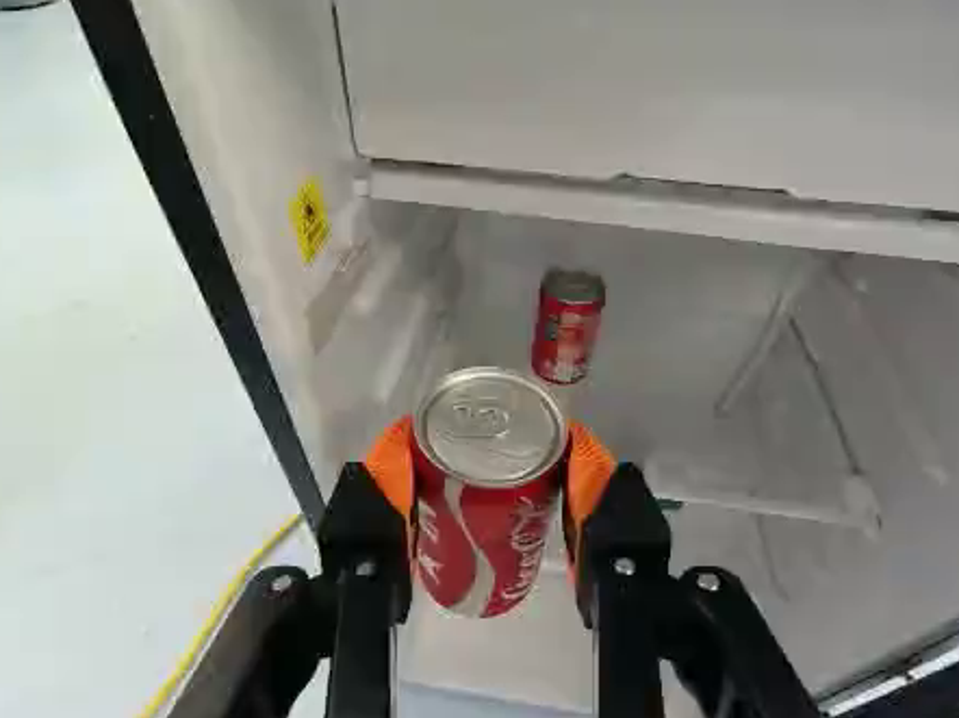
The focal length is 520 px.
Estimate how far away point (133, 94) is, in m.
0.17
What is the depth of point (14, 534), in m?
0.77
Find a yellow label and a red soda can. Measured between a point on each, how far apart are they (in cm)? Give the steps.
Yellow label: at (309, 209), depth ≈ 24.4 cm
Red soda can: at (487, 428), depth ≈ 18.2 cm
Difference in the image plane ≈ 12.7 cm
Depth difference = 24.4 - 18.2 = 6.2 cm
Total distance = sqrt(difference in the image plane^2 + depth difference^2) = sqrt(12.7^2 + 6.2^2) = 14.1 cm
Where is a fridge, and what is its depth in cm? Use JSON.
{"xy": [806, 81], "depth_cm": 20.7}
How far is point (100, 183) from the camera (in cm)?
155.8
